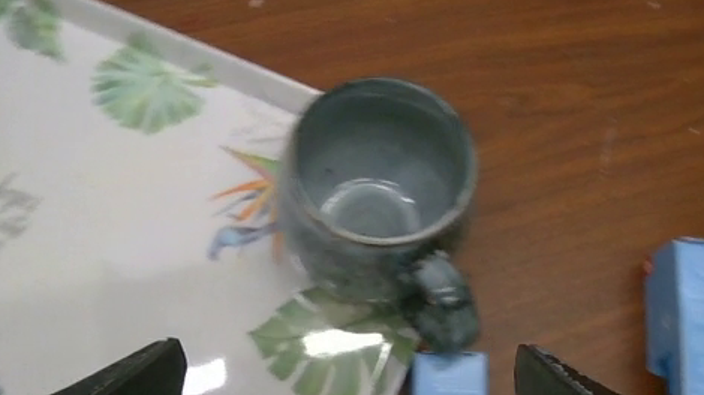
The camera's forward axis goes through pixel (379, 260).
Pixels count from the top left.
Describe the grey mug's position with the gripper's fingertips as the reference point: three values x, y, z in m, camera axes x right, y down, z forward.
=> [0.007, -0.074, 0.171]
